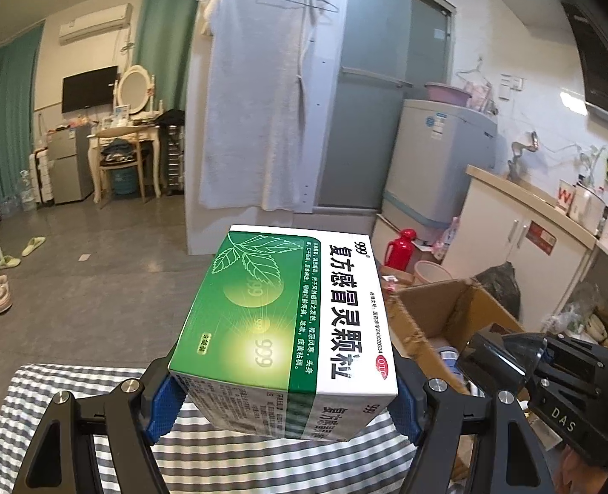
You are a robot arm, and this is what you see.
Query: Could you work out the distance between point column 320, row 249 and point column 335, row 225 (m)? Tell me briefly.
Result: About 1.57 m.
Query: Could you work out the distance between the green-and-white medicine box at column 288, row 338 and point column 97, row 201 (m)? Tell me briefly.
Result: About 2.79 m.
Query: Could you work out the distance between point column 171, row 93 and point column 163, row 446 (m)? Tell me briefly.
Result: About 2.83 m.
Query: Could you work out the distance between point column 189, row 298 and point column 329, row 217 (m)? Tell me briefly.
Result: About 0.95 m.
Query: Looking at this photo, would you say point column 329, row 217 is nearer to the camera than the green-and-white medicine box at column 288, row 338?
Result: no
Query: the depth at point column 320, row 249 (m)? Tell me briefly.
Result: Estimated at 0.12 m.
